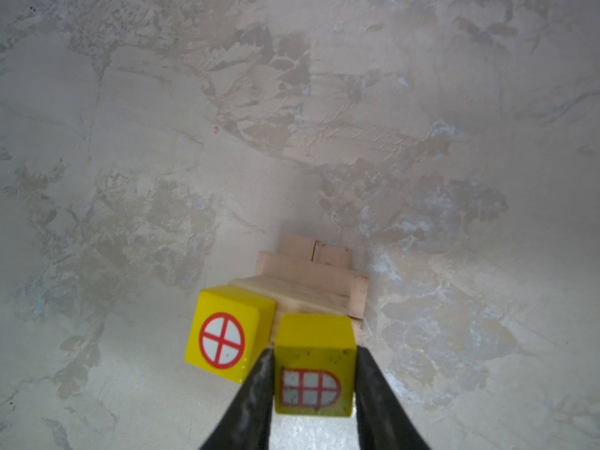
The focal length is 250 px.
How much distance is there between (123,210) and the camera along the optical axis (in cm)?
24.8

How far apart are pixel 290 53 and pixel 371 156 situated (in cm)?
11.2

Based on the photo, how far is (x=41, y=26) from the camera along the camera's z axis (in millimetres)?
308

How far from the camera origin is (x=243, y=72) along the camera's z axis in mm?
227

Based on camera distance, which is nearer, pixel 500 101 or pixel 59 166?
pixel 500 101

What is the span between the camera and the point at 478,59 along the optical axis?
17.4 centimetres

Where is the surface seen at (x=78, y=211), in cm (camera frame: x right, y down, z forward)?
(-21.7, -1.2, 26.3)

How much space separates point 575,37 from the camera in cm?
15.9

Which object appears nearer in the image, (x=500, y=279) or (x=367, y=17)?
(x=500, y=279)

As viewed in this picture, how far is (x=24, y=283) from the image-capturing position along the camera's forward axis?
0.895ft

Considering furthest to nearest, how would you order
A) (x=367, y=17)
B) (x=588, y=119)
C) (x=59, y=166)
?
(x=59, y=166) > (x=367, y=17) > (x=588, y=119)

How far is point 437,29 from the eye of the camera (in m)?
0.18

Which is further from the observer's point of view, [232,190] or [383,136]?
[232,190]

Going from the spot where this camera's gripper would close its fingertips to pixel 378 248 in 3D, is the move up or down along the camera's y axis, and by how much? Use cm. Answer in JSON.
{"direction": "up", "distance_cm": 3.3}

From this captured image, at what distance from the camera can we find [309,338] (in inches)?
3.62

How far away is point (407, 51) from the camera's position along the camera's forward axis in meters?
0.19

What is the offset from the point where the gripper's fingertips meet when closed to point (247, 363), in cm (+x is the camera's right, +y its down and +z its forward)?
(-2.5, 0.2, 0.9)

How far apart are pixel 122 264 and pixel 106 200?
0.06 meters

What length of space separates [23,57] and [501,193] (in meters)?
0.51

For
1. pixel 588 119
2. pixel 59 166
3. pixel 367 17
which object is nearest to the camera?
pixel 588 119

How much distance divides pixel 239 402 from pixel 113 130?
0.940ft

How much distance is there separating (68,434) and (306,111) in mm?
336

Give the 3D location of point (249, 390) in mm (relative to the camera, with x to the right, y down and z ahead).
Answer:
(-14, 44, 74)

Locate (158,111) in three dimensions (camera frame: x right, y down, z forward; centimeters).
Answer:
(-13.4, -10.1, 24.9)

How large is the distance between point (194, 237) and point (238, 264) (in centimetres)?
4.7

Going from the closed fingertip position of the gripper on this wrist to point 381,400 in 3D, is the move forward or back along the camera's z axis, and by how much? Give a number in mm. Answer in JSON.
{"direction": "back", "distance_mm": 26}

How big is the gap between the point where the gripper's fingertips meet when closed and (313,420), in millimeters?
120
